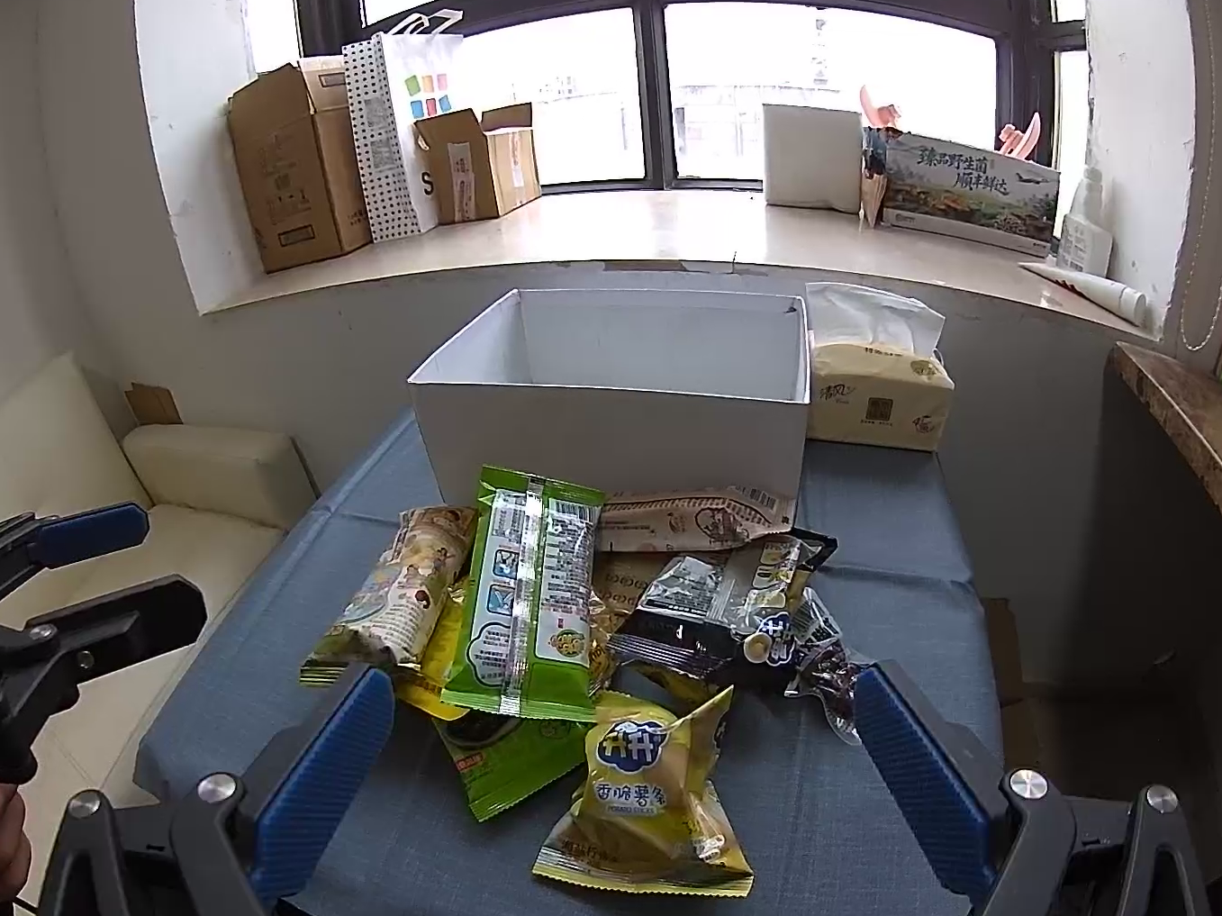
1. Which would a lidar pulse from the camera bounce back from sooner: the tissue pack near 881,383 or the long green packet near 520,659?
the long green packet
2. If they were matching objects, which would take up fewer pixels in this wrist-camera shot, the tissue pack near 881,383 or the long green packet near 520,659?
the tissue pack
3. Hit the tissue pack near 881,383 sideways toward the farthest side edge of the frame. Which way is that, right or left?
left
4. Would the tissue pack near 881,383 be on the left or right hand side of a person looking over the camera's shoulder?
right
